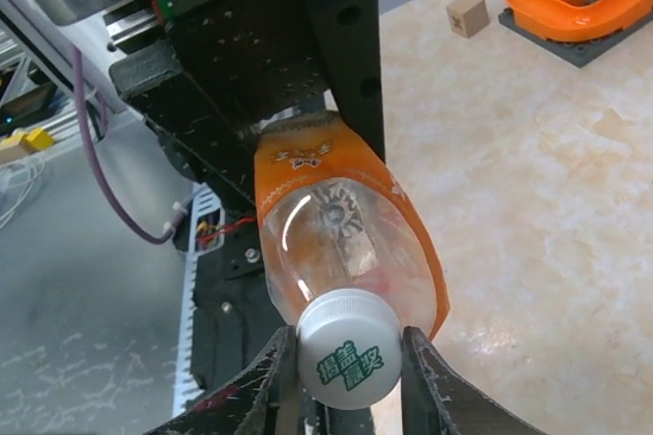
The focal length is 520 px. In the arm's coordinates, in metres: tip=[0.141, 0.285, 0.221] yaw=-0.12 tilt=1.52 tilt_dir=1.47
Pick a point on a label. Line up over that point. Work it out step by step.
Label: at (347, 364)
Where the gripper would land: (354, 340)
Offset right in the picture ≈ 0.001 m
Offset up in the picture ≈ -0.012 m
Picture right, in the arm's axes = (cos(yaw), sin(yaw)) = (cos(-0.12), sin(-0.12)) = (0.993, -0.120)
Picture up, in the arm's axes = (-sin(yaw), cos(yaw)) = (0.120, 0.993)
Move = offset right × picture right + offset up × picture up = 0.001 × (0.993, -0.120) + (-0.012) × (0.120, 0.993) = (0.000, -0.012) m
Goal = tip + move = (0.141, 0.285) + (0.000, -0.012) = (0.141, 0.273) m
Length of the move = √(0.000² + (-0.012)²) = 0.012 m
Lined up before moving (within 0.02 m)? 0.012 < 0.02, so yes
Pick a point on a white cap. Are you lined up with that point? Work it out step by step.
White cap: at (347, 325)
Where the gripper would land: (354, 340)
Offset right in the picture ≈ 0.005 m
Offset up in the picture ≈ -0.004 m
Picture right, in the arm's axes = (cos(yaw), sin(yaw)) = (cos(-0.12), sin(-0.12)) = (0.993, -0.120)
Picture up, in the arm's axes = (-sin(yaw), cos(yaw)) = (0.120, 0.993)
Move = offset right × picture right + offset up × picture up = 0.005 × (0.993, -0.120) + (-0.004) × (0.120, 0.993) = (0.004, -0.005) m
Goal = tip + move = (0.141, 0.285) + (0.004, -0.005) = (0.145, 0.280) m
Length of the move = √(0.004² + (-0.005)²) = 0.006 m
Lined up (within 0.02 m)? 0.006 < 0.02, so yes
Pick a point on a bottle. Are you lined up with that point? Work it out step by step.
Bottle: at (355, 278)
Where the gripper would land: (354, 340)
Offset right in the picture ≈ 0.002 m
Offset up in the picture ≈ 0.019 m
Picture right, in the arm's axes = (cos(yaw), sin(yaw)) = (cos(-0.12), sin(-0.12)) = (0.993, -0.120)
Picture up, in the arm's axes = (-sin(yaw), cos(yaw)) = (0.120, 0.993)
Move = offset right × picture right + offset up × picture up = 0.002 × (0.993, -0.120) + 0.019 × (0.120, 0.993) = (0.004, 0.019) m
Goal = tip + move = (0.141, 0.285) + (0.004, 0.019) = (0.145, 0.304) m
Length of the move = √(0.004² + 0.019²) = 0.019 m
Lined up (within 0.02 m)? 0.019 < 0.02, so yes
